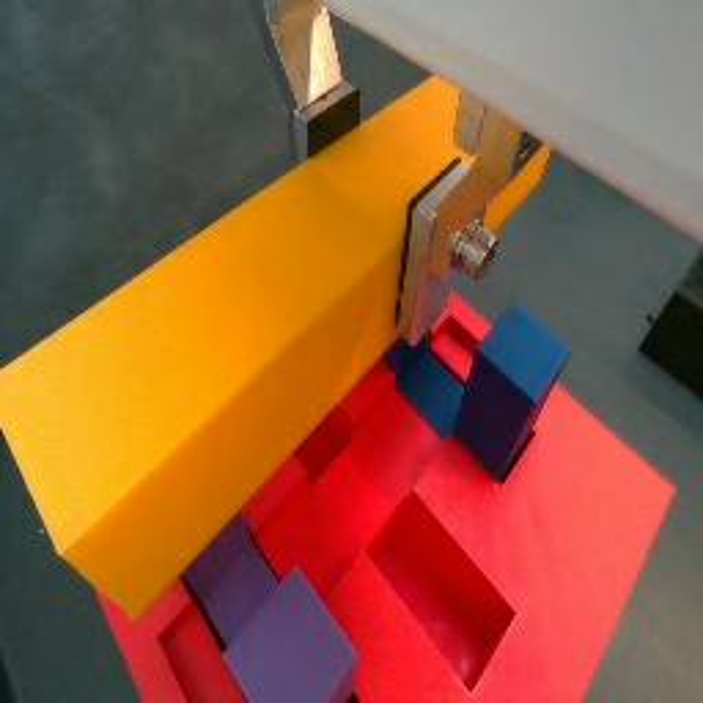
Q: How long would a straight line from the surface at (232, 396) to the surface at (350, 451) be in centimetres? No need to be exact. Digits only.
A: 15
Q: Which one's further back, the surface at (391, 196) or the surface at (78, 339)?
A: surface at (391, 196)
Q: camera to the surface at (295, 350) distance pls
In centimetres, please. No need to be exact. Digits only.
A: 10
